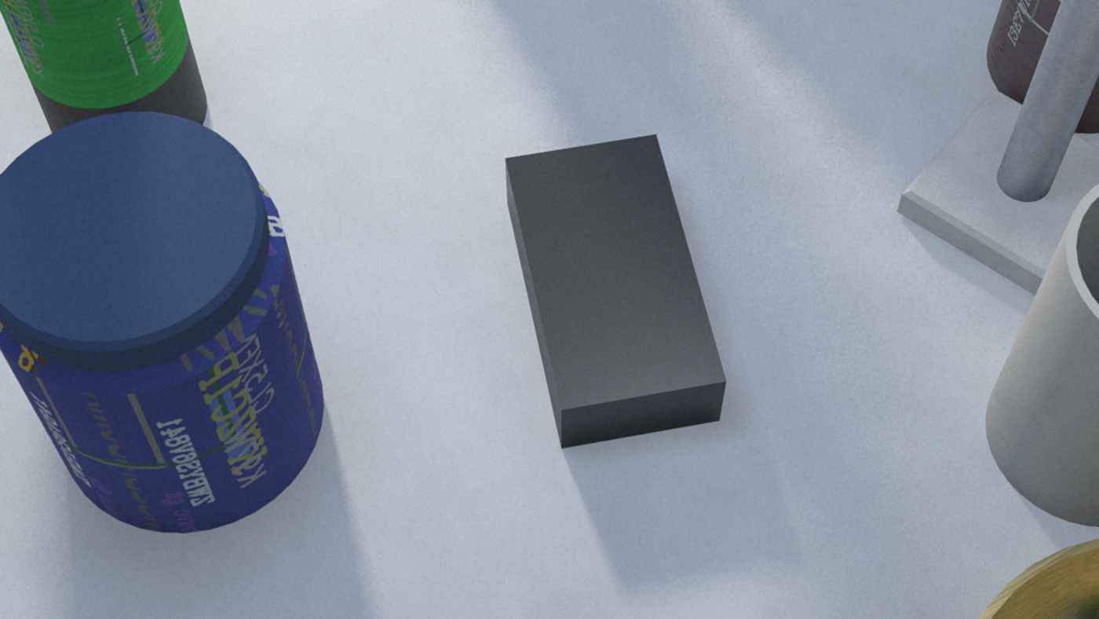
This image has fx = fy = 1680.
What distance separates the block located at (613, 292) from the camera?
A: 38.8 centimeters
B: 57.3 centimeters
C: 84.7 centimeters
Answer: B
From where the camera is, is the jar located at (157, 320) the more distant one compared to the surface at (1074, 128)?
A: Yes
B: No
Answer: B
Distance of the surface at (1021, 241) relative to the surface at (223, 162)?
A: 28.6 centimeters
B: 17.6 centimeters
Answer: A
